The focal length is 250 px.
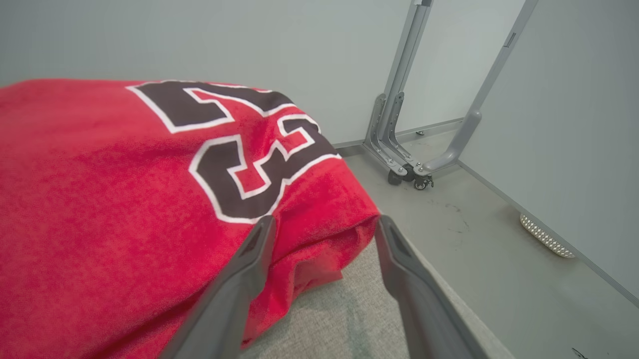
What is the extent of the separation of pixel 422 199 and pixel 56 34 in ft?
2.77

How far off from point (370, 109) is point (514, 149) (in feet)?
1.34

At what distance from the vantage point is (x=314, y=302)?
13.3 centimetres

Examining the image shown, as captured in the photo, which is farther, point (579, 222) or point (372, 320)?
point (579, 222)

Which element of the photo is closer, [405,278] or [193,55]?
[405,278]

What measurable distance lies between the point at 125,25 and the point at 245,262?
1.638 feet

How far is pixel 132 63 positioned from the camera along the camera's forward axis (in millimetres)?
410

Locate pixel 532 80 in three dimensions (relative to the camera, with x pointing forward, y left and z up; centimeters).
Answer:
(53.1, -48.9, 26.4)

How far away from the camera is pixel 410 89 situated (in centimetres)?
81.3

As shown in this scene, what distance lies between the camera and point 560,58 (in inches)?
18.83

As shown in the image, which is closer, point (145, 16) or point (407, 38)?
point (145, 16)

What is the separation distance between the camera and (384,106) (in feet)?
2.59

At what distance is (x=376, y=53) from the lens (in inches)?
25.33

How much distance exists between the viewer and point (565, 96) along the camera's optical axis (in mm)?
488

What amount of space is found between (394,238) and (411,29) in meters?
0.76

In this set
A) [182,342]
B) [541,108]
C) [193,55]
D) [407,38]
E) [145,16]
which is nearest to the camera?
[182,342]

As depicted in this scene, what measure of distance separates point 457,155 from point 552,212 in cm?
27.5

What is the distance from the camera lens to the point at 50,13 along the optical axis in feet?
1.06

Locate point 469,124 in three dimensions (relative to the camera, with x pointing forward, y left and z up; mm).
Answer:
(671, -425, 203)

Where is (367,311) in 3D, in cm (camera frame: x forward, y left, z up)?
(13.9, -2.9, -6.5)

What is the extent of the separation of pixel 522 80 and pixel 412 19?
310 mm

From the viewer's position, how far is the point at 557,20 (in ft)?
1.52

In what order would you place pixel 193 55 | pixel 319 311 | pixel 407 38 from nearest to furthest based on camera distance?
pixel 319 311, pixel 193 55, pixel 407 38
